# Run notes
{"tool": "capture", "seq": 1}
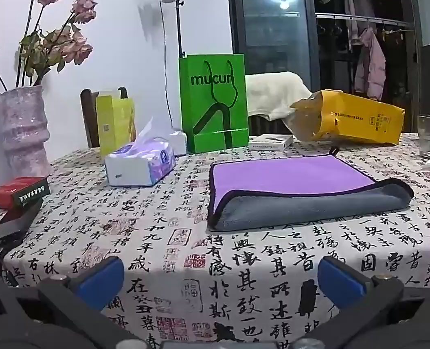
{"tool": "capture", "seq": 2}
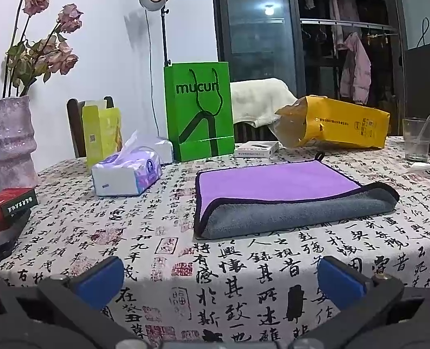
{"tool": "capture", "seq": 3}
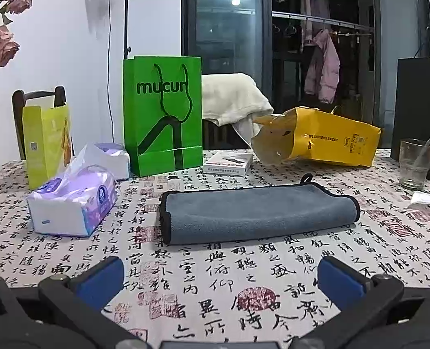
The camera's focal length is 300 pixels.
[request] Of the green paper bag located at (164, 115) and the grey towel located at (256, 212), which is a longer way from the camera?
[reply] green paper bag
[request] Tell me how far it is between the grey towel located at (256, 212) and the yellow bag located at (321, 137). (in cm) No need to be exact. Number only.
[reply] 31
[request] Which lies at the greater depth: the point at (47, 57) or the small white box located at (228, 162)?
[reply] point at (47, 57)
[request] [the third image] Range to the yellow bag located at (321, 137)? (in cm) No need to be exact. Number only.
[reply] 65
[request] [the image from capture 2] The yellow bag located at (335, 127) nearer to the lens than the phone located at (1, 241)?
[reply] no
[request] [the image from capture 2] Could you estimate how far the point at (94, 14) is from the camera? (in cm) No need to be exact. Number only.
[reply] 134
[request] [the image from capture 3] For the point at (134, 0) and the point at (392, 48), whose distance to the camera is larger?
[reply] point at (392, 48)
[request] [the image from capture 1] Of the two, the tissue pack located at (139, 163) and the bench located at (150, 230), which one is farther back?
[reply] tissue pack
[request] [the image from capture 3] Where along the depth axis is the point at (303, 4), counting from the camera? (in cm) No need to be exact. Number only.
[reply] 307
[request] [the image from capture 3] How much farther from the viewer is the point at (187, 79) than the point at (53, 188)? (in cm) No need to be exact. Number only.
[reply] 28
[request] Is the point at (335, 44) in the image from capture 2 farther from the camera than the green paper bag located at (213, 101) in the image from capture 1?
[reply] yes
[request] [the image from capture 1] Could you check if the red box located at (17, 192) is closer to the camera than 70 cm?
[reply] yes
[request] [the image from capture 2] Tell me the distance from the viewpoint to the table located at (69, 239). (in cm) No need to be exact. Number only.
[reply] 39
